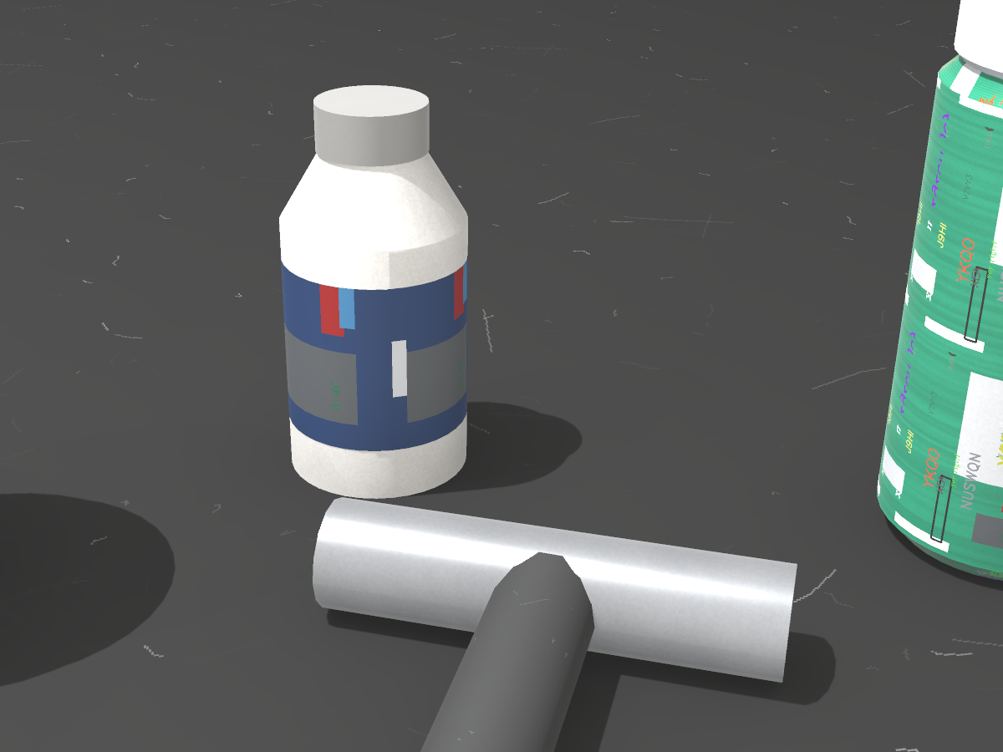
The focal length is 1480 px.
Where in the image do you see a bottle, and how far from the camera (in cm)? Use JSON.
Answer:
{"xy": [375, 302], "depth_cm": 38.2}

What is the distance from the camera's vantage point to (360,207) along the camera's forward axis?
1.238 feet

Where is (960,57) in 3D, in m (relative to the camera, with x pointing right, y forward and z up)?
(0.109, 0.351, 0.076)

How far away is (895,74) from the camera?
0.832 meters

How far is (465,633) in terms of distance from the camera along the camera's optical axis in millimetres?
353

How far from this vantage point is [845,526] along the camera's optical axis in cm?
39.9

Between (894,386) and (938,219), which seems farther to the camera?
(894,386)

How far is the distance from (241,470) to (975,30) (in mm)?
227

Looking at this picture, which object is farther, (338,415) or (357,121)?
(338,415)

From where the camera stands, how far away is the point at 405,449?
40.3cm

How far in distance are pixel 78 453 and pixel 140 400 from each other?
0.116ft

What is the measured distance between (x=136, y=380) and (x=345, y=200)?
12.9cm

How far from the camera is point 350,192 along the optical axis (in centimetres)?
37.8

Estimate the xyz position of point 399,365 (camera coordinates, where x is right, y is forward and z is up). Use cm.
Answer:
(-2.7, 39.2, 0.3)

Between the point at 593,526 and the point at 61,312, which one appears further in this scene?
the point at 61,312

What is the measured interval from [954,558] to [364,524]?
0.149 metres

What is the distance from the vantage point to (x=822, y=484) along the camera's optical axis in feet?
1.376

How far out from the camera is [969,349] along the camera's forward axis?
352 mm
